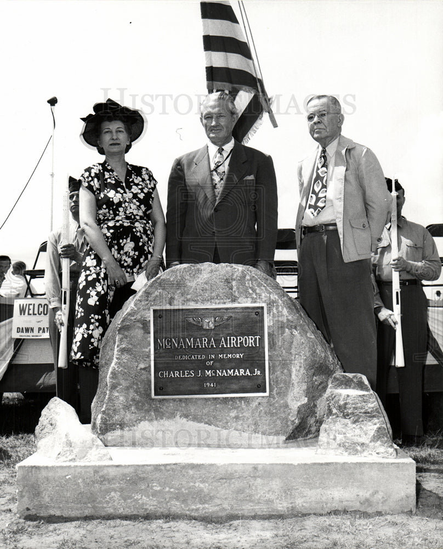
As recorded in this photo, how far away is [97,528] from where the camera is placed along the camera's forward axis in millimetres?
2711

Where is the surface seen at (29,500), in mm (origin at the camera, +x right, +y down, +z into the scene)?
(-926, 1087, 2850)

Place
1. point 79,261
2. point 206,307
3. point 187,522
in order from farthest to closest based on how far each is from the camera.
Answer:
point 79,261 → point 206,307 → point 187,522

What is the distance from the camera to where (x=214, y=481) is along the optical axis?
286 centimetres

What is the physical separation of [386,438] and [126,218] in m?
1.92

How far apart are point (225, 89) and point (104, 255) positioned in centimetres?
215

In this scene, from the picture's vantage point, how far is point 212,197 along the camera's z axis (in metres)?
3.58

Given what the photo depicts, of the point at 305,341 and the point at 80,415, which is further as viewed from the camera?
the point at 80,415

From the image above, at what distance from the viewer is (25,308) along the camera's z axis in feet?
16.0

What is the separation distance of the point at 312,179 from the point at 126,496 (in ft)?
6.91

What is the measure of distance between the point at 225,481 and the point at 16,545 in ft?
3.18

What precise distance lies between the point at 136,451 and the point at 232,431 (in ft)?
1.73

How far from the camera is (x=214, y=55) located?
16.0 ft

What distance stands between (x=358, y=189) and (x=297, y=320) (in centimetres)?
90

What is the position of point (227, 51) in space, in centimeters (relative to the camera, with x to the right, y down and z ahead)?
(5, -185, 492)

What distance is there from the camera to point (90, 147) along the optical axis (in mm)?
3826

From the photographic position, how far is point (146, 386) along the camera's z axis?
3.26 m

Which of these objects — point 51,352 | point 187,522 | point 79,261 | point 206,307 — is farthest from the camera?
point 51,352

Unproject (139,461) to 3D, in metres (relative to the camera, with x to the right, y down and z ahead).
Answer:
(-0.40, 0.91, 2.89)

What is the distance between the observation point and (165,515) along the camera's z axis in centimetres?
284

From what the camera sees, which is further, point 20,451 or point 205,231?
point 20,451

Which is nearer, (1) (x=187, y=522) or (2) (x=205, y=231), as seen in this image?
(1) (x=187, y=522)

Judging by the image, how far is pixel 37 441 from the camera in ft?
10.5
